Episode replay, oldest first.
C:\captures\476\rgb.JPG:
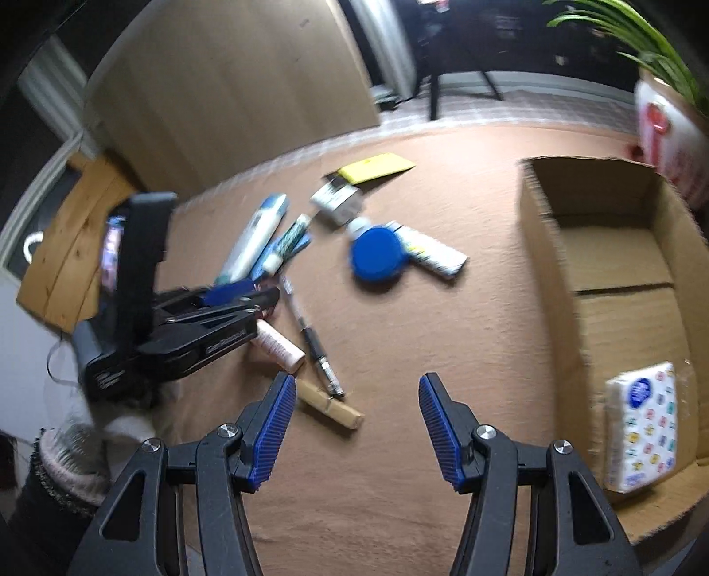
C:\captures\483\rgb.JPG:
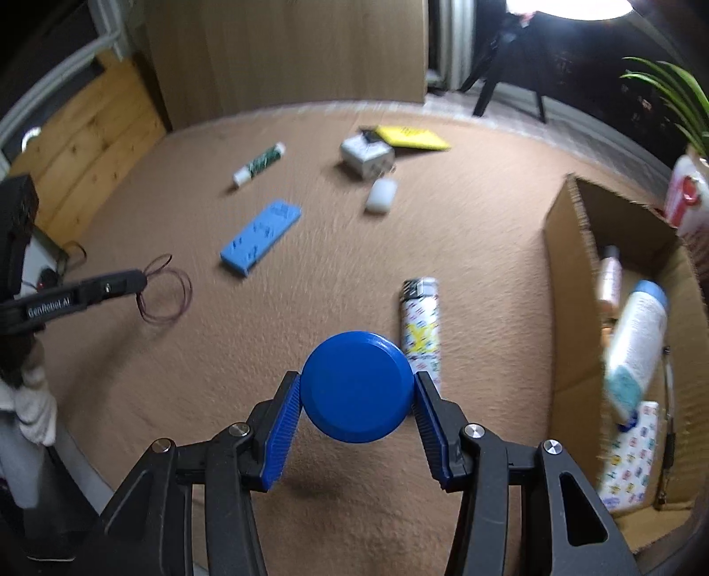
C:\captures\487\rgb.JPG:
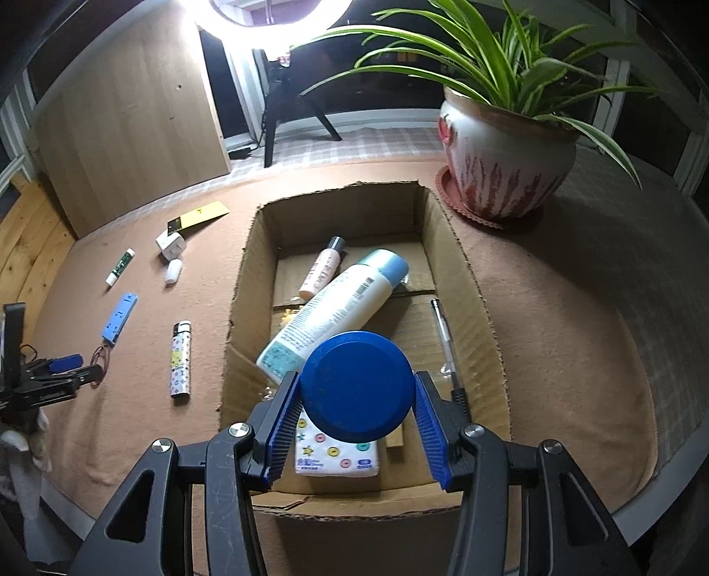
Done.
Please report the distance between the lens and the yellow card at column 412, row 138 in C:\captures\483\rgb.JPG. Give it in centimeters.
Close to 26.0 centimetres.
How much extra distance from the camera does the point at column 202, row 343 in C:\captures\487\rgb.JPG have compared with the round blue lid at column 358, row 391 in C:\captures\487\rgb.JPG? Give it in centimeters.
The point at column 202, row 343 in C:\captures\487\rgb.JPG sits 13.8 centimetres further back.
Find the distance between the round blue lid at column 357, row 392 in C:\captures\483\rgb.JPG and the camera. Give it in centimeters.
Roughly 11.0 centimetres.
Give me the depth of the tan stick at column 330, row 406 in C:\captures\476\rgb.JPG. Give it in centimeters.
It's roughly 19.2 centimetres from the lens.
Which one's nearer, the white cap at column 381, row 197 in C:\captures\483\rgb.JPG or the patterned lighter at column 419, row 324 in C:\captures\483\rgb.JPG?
Pretty sure it's the patterned lighter.
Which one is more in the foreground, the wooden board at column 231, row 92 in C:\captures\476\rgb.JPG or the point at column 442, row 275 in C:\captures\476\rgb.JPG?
I'd say the point at column 442, row 275 in C:\captures\476\rgb.JPG.
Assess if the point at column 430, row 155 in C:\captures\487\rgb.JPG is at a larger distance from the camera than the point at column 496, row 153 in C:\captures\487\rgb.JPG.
Yes
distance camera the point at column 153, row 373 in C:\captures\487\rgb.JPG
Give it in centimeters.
23.4 centimetres, roughly.
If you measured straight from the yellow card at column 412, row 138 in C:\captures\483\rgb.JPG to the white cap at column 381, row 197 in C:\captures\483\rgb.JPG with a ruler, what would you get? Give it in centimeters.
Close to 11.3 centimetres.
